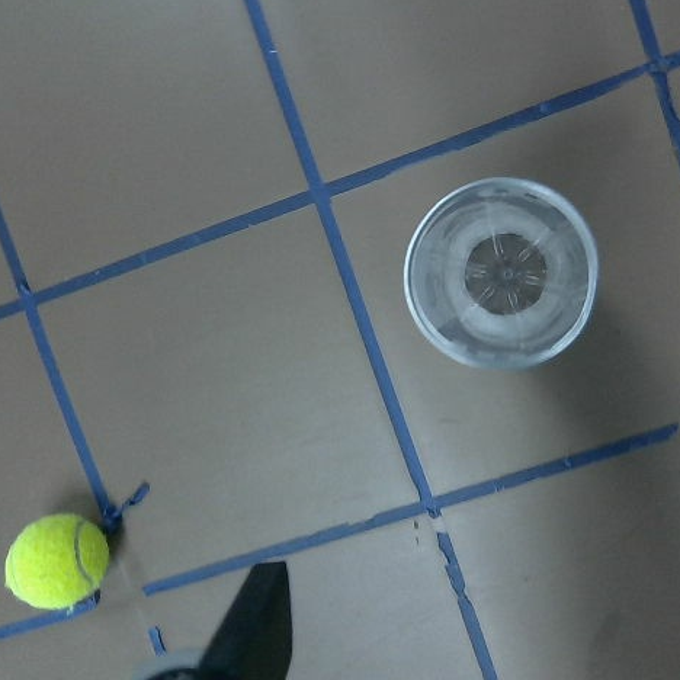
* **the tennis ball bucket at [500, 259] left or right of hand:** right
* **the tennis ball bucket at [500, 259] depth along approach from the jaw tips:** 320 millimetres
* **wrist cam up-down from the tool axis to the tennis ball bucket at [500, 259]:** up by 76 millimetres
